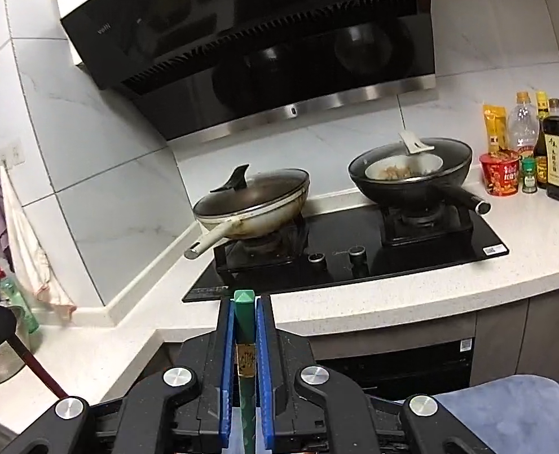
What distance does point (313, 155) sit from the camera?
44.33 inches

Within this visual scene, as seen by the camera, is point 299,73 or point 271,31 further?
point 299,73

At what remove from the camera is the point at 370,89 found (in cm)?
94.3

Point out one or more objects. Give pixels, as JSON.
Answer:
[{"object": "green chopstick", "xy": [246, 408]}, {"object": "blue cloth", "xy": [520, 452]}]

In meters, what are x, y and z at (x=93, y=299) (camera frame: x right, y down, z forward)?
(-0.458, 0.184, 0.767)

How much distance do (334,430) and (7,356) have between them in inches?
35.40

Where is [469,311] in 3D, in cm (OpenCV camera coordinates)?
(35.7, 15.5, 57.0)

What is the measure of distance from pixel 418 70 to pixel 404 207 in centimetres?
41.8

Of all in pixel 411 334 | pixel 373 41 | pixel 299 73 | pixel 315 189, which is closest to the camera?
pixel 411 334

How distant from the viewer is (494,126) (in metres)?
0.92

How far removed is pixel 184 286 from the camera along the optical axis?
91.0cm

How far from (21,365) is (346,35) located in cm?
119.8

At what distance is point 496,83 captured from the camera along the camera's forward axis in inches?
35.62

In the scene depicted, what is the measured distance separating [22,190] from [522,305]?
3.768 ft

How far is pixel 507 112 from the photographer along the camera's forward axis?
0.93m

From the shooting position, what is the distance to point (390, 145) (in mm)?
935

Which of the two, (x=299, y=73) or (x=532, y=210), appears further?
(x=299, y=73)

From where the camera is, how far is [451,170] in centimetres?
68.6
